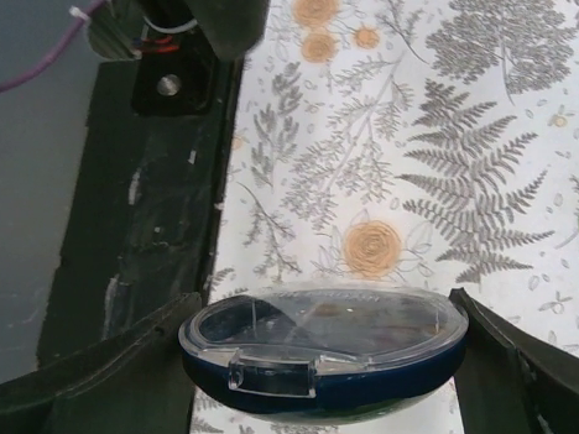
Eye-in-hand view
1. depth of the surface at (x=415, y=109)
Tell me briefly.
The camera sees the surface at (x=415, y=109) at a depth of 35.9 centimeters.
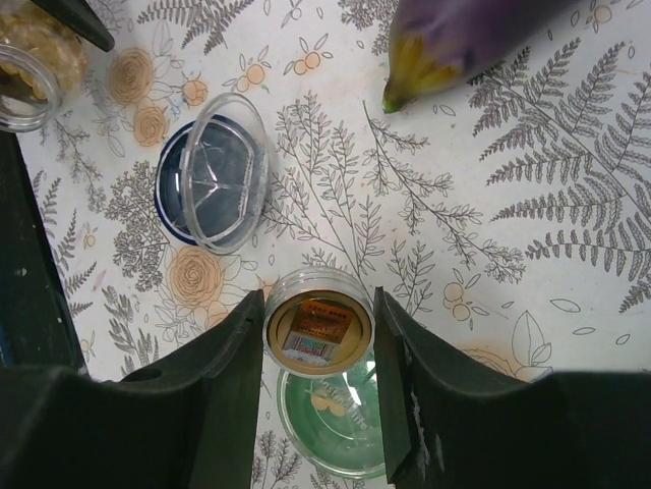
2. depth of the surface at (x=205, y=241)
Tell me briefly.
The camera sees the surface at (x=205, y=241) at a depth of 21.9 centimeters.
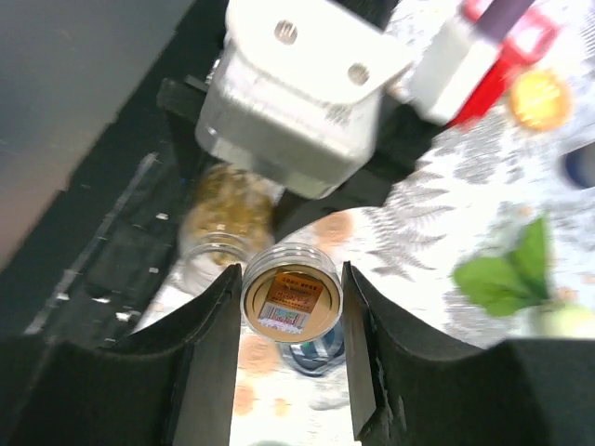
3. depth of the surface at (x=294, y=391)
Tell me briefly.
The camera sees the surface at (x=294, y=391) at a depth of 34.3 centimeters.
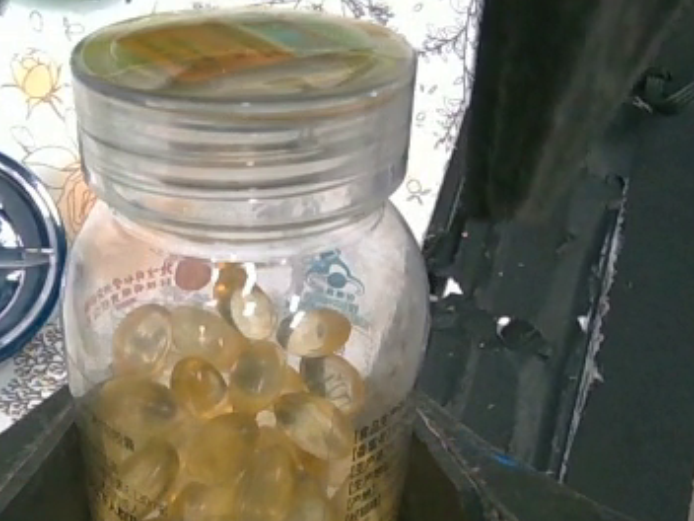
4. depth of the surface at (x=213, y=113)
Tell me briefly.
The camera sees the surface at (x=213, y=113) at a depth of 7.3 centimeters.
